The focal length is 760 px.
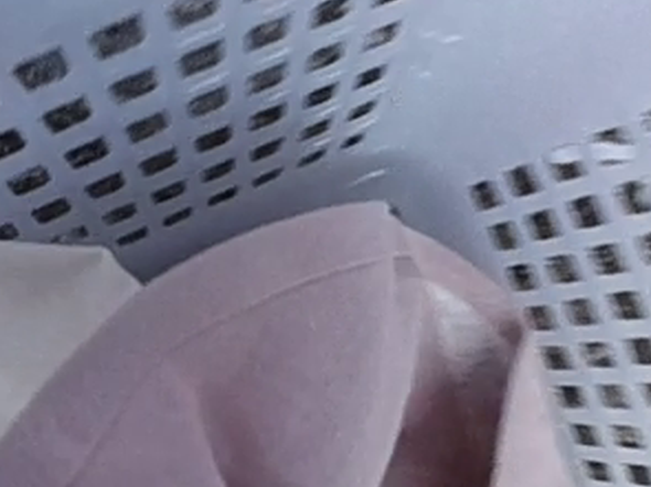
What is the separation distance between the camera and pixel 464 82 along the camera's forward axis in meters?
0.142

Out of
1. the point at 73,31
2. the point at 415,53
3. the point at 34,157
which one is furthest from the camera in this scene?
the point at 415,53

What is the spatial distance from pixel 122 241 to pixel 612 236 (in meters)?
0.098

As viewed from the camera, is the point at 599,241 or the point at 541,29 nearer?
the point at 541,29

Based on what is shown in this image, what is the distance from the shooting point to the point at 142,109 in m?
0.111

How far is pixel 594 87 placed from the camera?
12.2cm

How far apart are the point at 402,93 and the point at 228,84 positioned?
47 millimetres

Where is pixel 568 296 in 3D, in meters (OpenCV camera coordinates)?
(0.052, 0.011, 0.156)

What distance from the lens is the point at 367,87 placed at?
0.469 ft

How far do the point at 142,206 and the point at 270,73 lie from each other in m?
0.040

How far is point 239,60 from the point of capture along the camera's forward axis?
0.367ft

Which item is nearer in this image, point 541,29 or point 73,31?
point 73,31

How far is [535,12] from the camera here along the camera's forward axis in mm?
117

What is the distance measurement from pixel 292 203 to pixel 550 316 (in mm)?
66

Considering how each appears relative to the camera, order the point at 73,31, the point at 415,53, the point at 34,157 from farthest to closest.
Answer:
the point at 415,53 > the point at 34,157 > the point at 73,31

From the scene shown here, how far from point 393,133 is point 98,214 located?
0.067 m

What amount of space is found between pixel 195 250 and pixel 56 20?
103 millimetres

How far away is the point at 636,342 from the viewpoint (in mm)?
143

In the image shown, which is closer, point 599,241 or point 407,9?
point 407,9

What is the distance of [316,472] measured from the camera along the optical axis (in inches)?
3.88

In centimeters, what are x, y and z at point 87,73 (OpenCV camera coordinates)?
(-3.1, -2.2, 9.4)

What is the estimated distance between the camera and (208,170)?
14.3 centimetres

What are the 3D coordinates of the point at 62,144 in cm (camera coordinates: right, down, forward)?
(-3.9, -1.5, 10.8)
